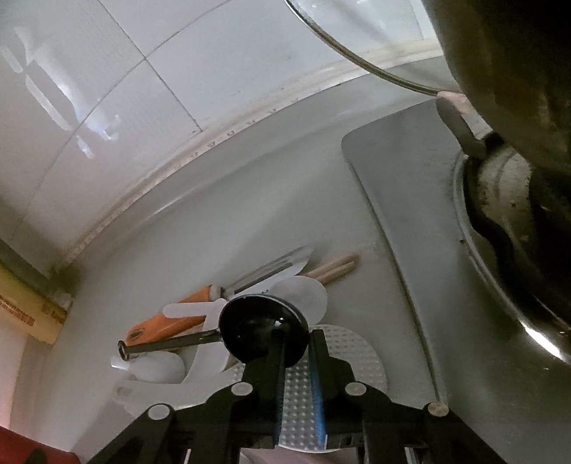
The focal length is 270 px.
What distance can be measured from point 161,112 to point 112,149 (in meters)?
0.094

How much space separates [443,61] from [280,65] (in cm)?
18.8

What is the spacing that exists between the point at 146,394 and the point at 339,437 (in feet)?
0.438

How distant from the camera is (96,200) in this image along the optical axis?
360 mm

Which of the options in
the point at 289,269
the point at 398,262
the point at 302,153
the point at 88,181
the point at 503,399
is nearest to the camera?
the point at 503,399

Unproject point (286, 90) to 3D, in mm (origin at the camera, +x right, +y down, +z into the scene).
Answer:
(0, -164, 284)

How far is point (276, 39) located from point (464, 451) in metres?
0.338

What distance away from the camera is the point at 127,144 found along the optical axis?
309 mm

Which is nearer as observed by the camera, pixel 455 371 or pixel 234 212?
pixel 455 371

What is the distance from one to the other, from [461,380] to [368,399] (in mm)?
51

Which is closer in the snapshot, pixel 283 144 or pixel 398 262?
pixel 398 262

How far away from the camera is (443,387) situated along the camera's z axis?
0.083 m

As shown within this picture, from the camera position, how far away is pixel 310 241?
19.0 cm

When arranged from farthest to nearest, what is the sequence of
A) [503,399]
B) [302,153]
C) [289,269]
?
[302,153] > [289,269] > [503,399]

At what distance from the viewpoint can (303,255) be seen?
0.183 m

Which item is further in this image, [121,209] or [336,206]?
[121,209]

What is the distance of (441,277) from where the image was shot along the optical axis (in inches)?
4.60

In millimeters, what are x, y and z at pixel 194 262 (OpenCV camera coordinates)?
(-87, 28, 247)

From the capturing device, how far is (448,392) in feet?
0.265

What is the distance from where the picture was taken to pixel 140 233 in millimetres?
381

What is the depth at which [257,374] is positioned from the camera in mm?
84

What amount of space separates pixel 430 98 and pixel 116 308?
43.1 centimetres

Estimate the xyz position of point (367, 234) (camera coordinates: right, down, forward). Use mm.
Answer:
(53, 1, 171)
